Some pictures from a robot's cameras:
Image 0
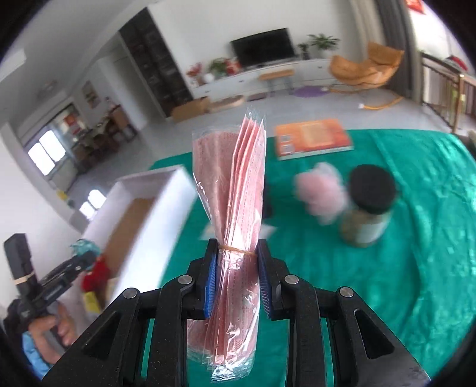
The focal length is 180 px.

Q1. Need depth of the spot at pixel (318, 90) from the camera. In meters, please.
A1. 1.95m

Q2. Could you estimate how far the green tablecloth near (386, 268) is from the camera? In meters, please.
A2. 0.21m

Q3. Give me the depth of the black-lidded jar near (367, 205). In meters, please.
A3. 0.19m

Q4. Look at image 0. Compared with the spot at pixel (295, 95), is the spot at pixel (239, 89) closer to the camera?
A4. no

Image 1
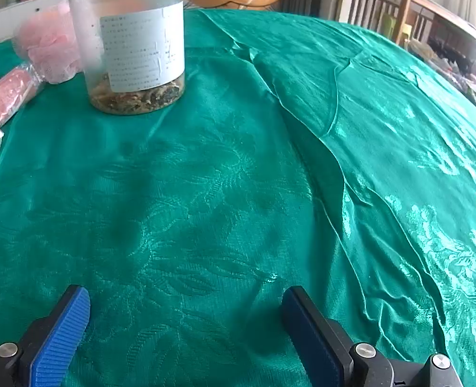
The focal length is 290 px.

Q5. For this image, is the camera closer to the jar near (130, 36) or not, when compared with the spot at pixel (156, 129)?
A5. yes

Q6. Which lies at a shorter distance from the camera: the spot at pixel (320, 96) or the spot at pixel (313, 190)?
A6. the spot at pixel (313, 190)

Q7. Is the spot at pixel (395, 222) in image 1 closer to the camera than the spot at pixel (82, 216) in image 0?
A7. yes

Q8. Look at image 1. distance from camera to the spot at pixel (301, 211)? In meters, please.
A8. 0.16m

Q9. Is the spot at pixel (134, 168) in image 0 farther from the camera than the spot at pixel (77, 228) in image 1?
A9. yes

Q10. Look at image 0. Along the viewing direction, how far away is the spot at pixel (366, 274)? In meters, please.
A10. 0.22m

